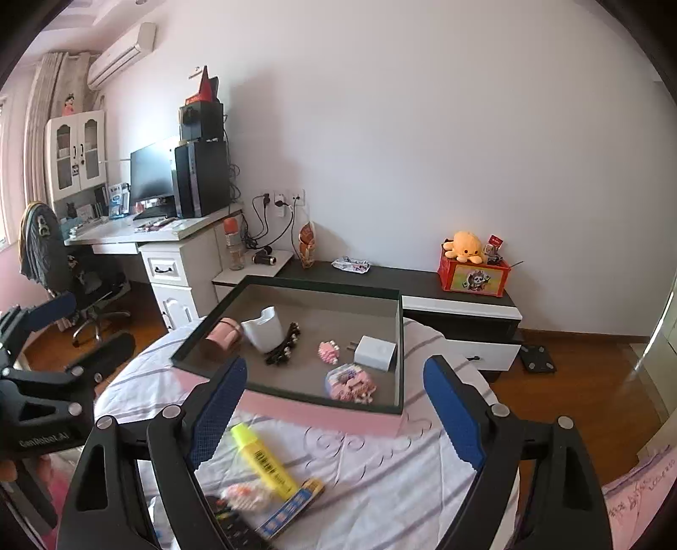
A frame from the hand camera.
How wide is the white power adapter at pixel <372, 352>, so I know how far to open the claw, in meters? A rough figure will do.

0.05

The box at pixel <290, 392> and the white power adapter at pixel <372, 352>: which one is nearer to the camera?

box

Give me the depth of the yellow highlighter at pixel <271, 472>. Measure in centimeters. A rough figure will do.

20

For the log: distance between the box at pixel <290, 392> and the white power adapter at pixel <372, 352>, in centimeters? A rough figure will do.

14

